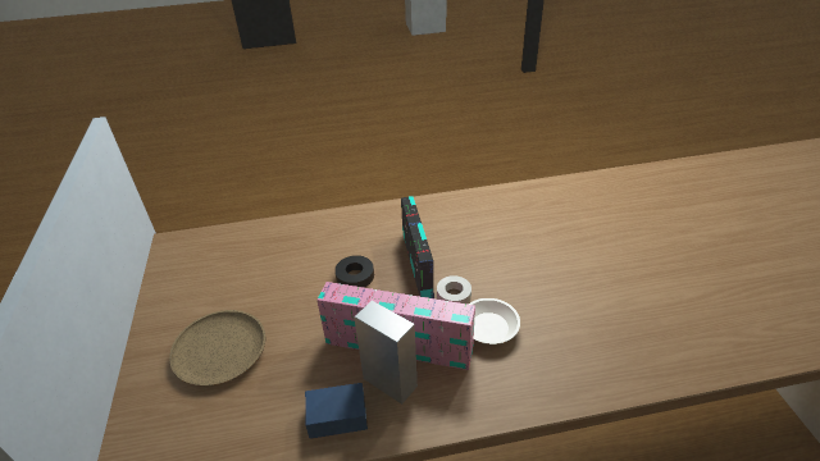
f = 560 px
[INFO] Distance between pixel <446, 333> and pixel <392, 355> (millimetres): 102 millimeters
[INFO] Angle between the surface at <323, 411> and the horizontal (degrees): 0 deg
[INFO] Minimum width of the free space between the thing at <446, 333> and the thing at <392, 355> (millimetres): 16 millimeters
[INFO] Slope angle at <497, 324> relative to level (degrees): 1 deg
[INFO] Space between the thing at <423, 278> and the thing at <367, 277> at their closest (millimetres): 70 millimeters
